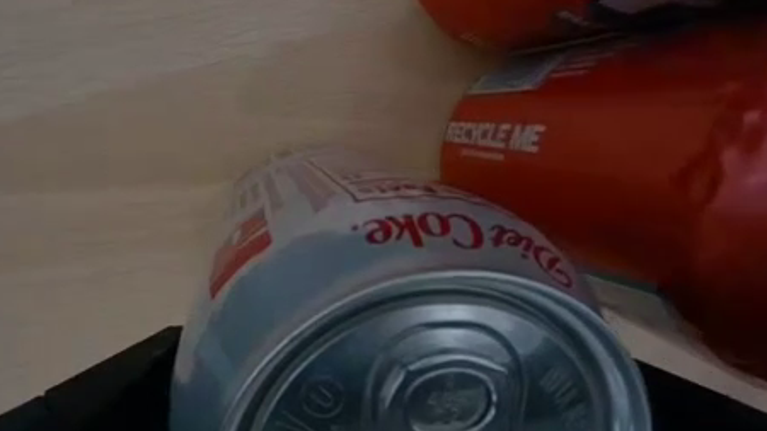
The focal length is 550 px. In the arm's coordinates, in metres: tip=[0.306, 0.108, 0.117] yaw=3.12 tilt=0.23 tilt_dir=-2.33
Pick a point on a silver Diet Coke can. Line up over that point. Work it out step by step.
Silver Diet Coke can: at (411, 392)
Spot straight below the gripper: (371, 356)
Error right in the image: about -0.005 m (measured in the arm's xy plane; from this camera angle, the point appears right of the landing spot)
Error up in the image: about 0.010 m (measured in the arm's xy plane; from this camera angle, the point appears below the landing spot)
Image right, in the arm's axes = (cos(yaw), sin(yaw)) = (cos(3.12), sin(3.12)) = (-1.000, 0.022)
Image up, in the arm's axes = (-sin(yaw), cos(yaw)) = (-0.022, -1.000)
Move = error right * image right + error up * image up = -0.005 * (-1.000, 0.022) + 0.010 * (-0.022, -1.000) = (0.005, -0.010) m
Target = tip + move = (0.306, 0.108) + (0.005, -0.010) = (0.311, 0.098) m
Distance to move = sqrt(0.005^2 + (-0.010)^2) = 0.011 m
Already lined up (within 0.02 m)? 0.011 < 0.02, so yes
